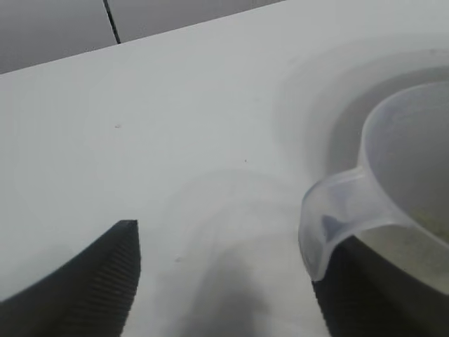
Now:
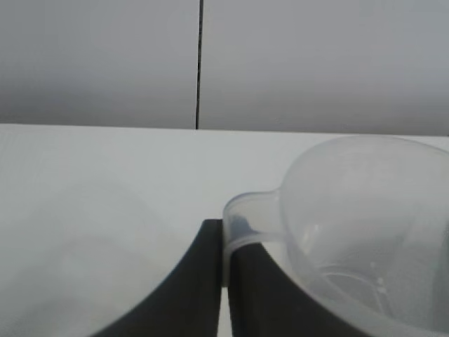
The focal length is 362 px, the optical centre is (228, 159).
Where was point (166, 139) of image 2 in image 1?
[85, 70]
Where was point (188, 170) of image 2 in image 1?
[125, 93]
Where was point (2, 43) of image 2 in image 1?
out of view
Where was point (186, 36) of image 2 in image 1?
out of view
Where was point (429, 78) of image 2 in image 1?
out of view
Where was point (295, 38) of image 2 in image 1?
out of view
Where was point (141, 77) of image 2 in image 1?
[27, 12]
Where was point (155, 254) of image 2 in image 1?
[115, 196]
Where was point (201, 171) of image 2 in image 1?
[143, 89]
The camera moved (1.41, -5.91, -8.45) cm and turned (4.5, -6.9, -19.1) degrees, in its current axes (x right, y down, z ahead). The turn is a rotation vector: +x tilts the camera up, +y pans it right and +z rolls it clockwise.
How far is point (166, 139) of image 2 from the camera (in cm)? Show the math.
In image 1: (85, 70)
Lens distortion: small
Corrected for the turn = (85, 70) rotated by (-4.5, 6.9, 19.1) degrees = (165, 69)
Shift in y = 69 - 139 = -70 px
Pixels from centre = 69 - 159 = -90 px
Depth = (focal length × move down - pixels from centre × move ahead) / shift = (362 × (-5.91) - (-90) × (-8.45)) / (-70) = (-2139.42 - 760.5) / (-70) = -2899.92 / (-70) = 41.4 cm
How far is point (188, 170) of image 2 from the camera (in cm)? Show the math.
In image 1: (125, 93)
Lens distortion: small
Corrected for the turn = (125, 93) rotated by (-4.5, 6.9, 19.1) degrees = (193, 101)
Shift in y = 101 - 170 = -69 px
Pixels from centre = 101 - 159 = -58 px
Depth = (focal length × move down - pixels from centre × move ahead) / shift = (362 × (-5.91) - (-58) × (-8.45)) / (-69) = (-2139.42 - 490.1) / (-69) = -2629.52 / (-69) = 38.1 cm
